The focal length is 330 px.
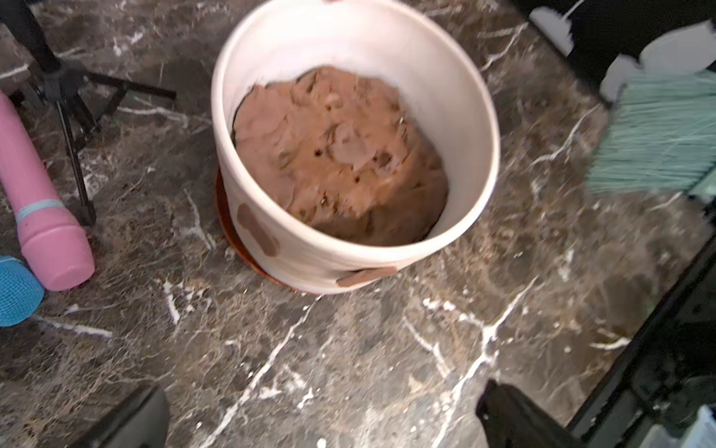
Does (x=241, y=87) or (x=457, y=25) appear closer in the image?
(x=241, y=87)

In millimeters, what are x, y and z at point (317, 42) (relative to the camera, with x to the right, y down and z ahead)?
(-37, -149, 283)

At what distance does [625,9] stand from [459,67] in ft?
1.753

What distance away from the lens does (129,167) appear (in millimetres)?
325

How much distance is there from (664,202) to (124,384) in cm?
72.5

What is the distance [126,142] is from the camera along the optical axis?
33.3 centimetres

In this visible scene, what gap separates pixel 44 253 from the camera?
244 millimetres

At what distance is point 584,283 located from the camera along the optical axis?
448 mm

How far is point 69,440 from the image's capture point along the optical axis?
0.246 meters

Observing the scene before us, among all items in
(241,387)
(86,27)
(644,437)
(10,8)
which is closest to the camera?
(10,8)

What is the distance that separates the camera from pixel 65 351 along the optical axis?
0.262 meters

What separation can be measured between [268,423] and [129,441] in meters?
0.249

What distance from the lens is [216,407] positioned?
0.934 ft

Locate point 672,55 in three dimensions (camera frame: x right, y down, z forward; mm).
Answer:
(496, -254, 574)

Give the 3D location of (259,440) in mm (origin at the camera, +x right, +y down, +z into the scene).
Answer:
(-88, 176, 288)

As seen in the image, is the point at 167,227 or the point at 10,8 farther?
the point at 167,227

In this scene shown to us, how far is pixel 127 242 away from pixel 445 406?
34.9cm

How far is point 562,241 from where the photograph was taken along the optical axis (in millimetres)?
461

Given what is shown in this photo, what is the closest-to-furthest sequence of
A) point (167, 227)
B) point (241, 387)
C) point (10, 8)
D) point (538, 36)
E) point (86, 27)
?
point (10, 8), point (241, 387), point (167, 227), point (86, 27), point (538, 36)

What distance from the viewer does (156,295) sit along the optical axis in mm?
297

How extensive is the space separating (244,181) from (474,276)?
31.2 cm

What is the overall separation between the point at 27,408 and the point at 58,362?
0.115 ft

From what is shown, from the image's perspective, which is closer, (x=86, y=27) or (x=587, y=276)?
(x=86, y=27)
